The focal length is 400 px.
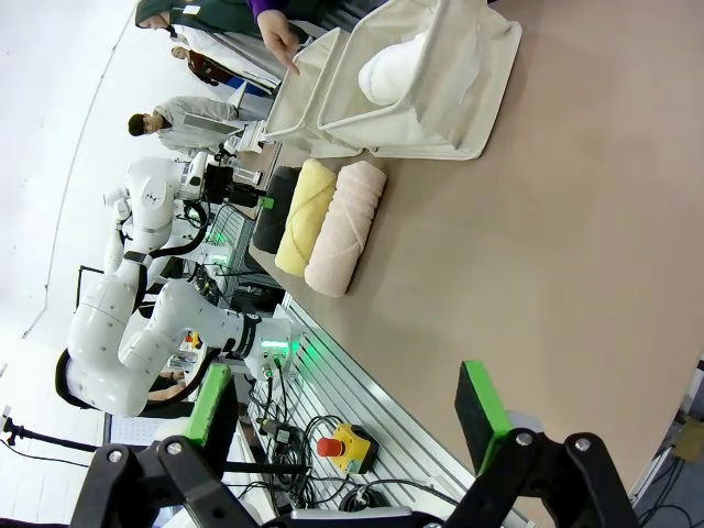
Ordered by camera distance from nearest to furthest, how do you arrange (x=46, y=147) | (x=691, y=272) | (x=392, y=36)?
(x=691, y=272)
(x=392, y=36)
(x=46, y=147)

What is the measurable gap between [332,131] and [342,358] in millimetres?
513

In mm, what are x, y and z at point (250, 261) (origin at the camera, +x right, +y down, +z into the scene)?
(-553, -61, 2122)

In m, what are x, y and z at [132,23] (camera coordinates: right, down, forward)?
(-3.105, -3.511, 4.264)

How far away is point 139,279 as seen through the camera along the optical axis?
0.78 meters

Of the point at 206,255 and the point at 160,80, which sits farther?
the point at 160,80

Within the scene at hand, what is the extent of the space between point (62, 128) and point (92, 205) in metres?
1.19

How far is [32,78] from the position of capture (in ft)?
12.12

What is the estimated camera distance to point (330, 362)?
936mm

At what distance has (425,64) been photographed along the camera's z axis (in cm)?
38.3

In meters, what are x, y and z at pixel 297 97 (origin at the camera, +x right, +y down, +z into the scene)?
(-0.133, -0.421, 0.897)

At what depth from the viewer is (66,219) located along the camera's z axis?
14.413ft

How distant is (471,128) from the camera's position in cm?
45.9

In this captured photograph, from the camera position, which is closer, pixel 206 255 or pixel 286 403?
pixel 286 403

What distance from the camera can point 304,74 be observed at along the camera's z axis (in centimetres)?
88.6

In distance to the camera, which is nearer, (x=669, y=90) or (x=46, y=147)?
(x=669, y=90)

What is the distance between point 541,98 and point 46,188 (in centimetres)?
579.8

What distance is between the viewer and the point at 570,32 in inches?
14.31

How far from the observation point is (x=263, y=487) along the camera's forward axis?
3.311 feet

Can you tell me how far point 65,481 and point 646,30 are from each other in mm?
4266

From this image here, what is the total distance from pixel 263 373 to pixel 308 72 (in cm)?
82.1

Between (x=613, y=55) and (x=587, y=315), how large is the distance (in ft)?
0.90

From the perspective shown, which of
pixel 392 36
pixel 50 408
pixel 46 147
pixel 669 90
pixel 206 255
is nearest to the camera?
pixel 669 90
